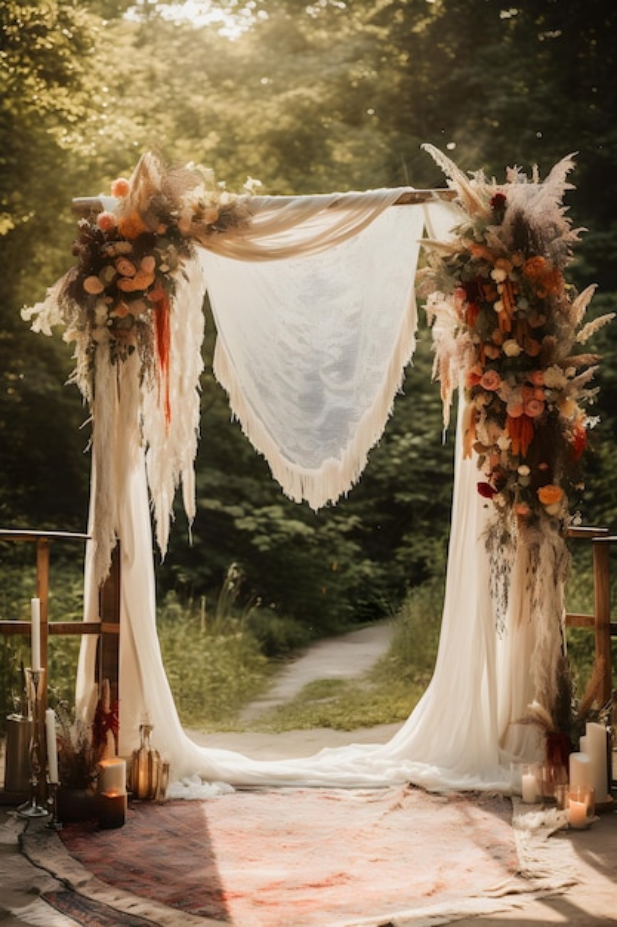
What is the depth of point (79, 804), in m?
4.09
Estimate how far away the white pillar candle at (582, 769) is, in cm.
417.6
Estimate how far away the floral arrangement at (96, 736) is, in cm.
414.5
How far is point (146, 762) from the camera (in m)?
4.44
